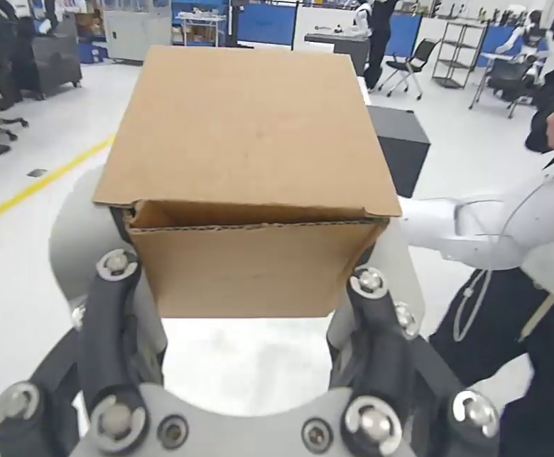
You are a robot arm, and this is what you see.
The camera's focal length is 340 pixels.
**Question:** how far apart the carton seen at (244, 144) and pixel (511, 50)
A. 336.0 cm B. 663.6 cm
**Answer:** B.

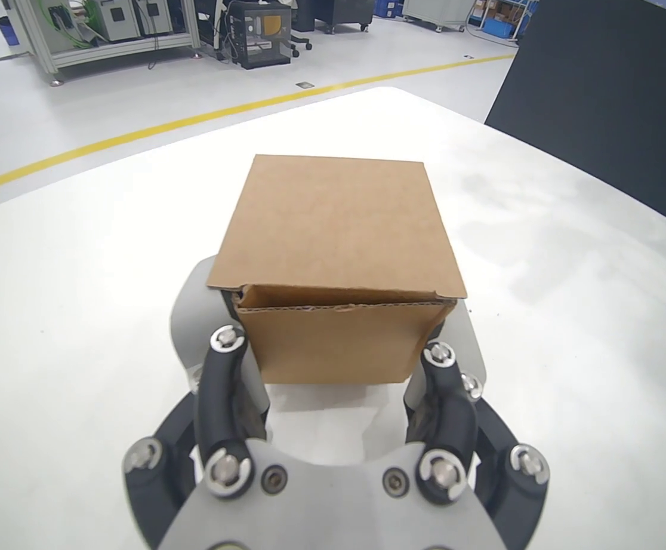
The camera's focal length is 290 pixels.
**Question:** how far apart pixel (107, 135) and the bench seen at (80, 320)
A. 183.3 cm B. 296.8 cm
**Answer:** A.

